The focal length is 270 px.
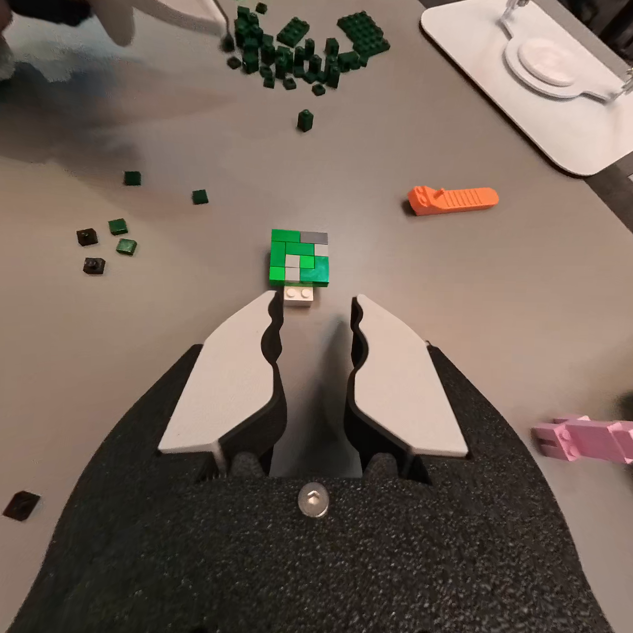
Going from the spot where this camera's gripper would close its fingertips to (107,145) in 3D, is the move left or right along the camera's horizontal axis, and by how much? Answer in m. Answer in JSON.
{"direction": "left", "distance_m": 0.134}

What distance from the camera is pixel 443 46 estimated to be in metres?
0.25

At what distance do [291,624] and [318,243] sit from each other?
142 mm

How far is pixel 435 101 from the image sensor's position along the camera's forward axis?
0.23 m

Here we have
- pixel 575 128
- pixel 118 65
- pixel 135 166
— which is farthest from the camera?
pixel 575 128

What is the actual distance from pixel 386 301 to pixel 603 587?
178 mm

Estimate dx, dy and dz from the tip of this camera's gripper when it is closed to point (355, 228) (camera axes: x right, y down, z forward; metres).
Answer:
(0.026, -0.049, 0.035)

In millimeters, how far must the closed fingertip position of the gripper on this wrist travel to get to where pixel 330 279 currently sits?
26

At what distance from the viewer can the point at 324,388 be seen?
143 mm

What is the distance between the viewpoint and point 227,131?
0.19 meters

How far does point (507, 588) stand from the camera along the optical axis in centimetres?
4.0

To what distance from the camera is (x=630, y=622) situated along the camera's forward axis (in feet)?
0.42

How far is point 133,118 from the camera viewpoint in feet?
0.59

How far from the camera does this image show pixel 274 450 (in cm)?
13.0

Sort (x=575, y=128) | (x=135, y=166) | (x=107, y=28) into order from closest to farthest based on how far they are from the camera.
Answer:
(x=107, y=28) → (x=135, y=166) → (x=575, y=128)

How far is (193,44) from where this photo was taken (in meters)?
0.21

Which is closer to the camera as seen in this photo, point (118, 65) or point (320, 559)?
point (320, 559)

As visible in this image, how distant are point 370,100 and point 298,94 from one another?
59 mm

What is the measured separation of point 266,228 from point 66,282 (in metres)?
0.11

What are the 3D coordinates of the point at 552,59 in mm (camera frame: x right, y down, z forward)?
(225, -246, 254)

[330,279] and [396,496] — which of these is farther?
[330,279]

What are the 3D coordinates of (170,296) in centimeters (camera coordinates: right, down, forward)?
(-8.0, -1.1, 14.6)

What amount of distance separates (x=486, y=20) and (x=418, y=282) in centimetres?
31.9

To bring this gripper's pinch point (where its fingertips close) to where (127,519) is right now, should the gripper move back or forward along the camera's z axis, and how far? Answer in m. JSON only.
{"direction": "back", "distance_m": 0.094}

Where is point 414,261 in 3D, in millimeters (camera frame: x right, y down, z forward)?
(65, -37, 176)

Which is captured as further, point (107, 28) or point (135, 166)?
point (135, 166)

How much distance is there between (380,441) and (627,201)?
1.052 ft
